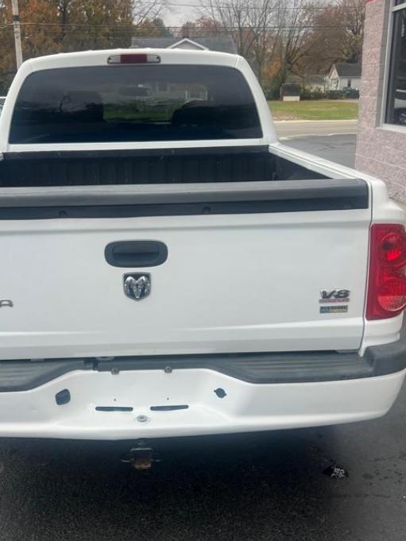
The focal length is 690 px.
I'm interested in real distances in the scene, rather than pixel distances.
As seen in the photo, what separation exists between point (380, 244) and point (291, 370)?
0.60 metres

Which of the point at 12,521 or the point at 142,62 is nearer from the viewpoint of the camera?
the point at 12,521

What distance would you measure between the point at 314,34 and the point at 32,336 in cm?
7516

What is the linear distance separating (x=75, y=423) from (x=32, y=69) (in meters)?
2.57

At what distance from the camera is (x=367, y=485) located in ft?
11.3

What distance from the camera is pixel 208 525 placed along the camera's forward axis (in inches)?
122

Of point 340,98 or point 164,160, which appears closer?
point 164,160

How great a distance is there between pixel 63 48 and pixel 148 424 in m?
51.6

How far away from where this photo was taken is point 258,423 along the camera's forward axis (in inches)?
110

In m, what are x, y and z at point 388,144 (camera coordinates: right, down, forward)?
(2.67, -1.81, 10.24)

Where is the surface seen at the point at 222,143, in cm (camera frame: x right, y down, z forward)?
(12, -81, 447)

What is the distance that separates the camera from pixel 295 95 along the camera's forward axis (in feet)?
216

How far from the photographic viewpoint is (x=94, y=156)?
433cm

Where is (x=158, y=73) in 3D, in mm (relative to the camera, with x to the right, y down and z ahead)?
(-285, -1248, 4426)

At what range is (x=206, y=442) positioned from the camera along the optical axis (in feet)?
12.5

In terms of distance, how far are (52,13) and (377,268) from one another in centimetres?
5042

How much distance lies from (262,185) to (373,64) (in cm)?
880

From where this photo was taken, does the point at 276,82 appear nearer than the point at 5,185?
No

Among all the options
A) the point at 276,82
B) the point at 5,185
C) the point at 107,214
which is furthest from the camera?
the point at 276,82

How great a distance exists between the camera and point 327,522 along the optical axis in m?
3.13

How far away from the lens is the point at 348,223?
106 inches

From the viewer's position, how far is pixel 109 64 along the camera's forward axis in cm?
436

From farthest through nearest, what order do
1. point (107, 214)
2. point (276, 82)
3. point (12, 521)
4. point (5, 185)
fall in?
point (276, 82), point (5, 185), point (12, 521), point (107, 214)
